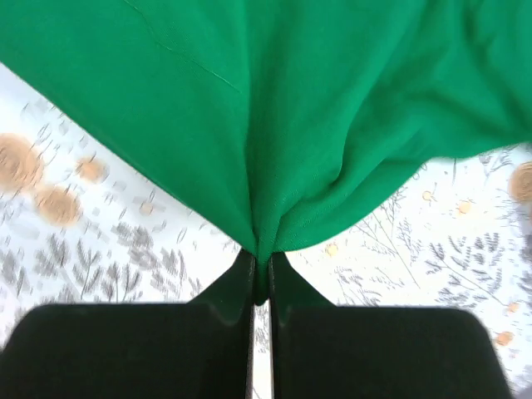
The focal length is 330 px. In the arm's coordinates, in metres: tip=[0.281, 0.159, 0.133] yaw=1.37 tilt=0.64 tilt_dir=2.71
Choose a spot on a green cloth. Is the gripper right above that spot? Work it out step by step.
Green cloth: pixel (279, 115)
Spot straight below the gripper: (240, 191)
Error right in the picture ≈ 0.025 m
Error up in the picture ≈ 0.058 m
Picture right, in the arm's axes = (cos(yaw), sin(yaw)) = (cos(1.37), sin(1.37)) = (0.199, 0.980)
Picture up, in the arm's axes = (-sin(yaw), cos(yaw)) = (-0.980, 0.199)
Move = error right · picture right + error up · picture up = 0.025 · (0.199, 0.980) + 0.058 · (-0.980, 0.199) = (-0.052, 0.036) m
New position = tip + move = (0.281, 0.159) + (-0.052, 0.036) = (0.229, 0.195) m
Distance to move = √((-0.052)² + 0.036²) = 0.063 m
Lined up (within 0.02 m)? 0.063 ≥ 0.02, so no
